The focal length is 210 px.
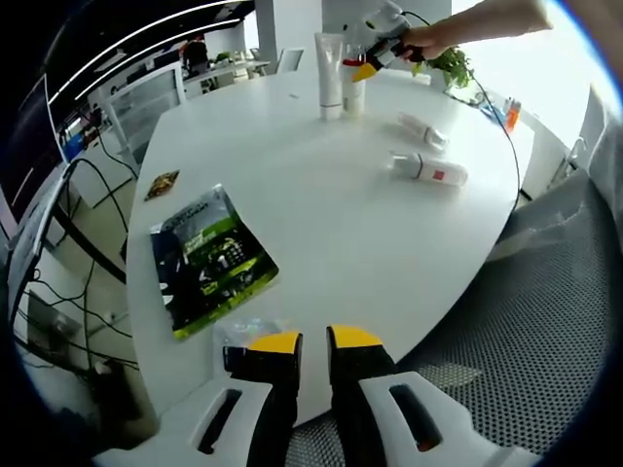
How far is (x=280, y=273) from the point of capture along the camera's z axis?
0.175 m

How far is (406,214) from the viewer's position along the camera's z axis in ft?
0.700

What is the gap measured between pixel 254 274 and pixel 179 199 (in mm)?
175

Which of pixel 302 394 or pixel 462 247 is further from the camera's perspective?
pixel 462 247

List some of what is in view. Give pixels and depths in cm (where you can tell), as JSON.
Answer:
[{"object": "mesh chair", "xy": [545, 322]}, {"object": "green printed pouch", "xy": [209, 257], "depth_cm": 18.3}, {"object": "clear plastic scrap", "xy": [243, 336]}, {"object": "small dark sachet", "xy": [162, 186], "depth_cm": 26.5}]

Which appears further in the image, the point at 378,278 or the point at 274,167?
the point at 274,167

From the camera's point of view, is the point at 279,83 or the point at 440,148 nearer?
the point at 440,148

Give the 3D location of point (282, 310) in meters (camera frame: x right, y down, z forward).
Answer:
(-0.026, 0.062, 0.155)

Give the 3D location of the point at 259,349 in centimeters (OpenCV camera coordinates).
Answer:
(-2.5, 5.3, 8.0)

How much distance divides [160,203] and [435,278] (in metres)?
0.361

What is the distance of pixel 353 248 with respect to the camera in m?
0.189

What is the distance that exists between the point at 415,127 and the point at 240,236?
1.182 feet

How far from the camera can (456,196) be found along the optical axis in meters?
0.234

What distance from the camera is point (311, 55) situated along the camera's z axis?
2053mm

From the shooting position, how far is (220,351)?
132mm

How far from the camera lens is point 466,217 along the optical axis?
21.1 cm

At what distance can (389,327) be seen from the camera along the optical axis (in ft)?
0.472

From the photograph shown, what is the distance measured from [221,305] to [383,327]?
134 mm
